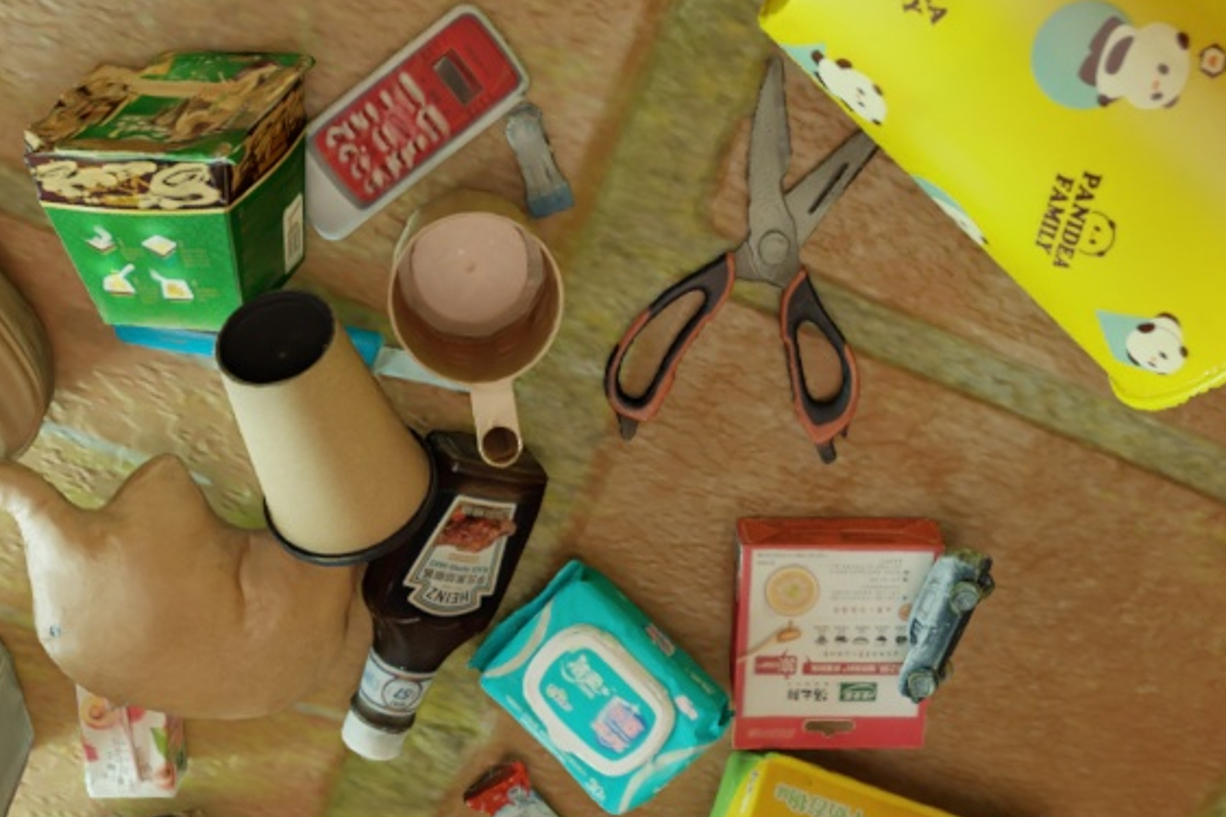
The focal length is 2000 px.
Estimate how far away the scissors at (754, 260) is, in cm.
105.2
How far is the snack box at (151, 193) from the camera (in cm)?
97.2
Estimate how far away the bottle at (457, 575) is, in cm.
110.8
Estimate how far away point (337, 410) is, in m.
0.94
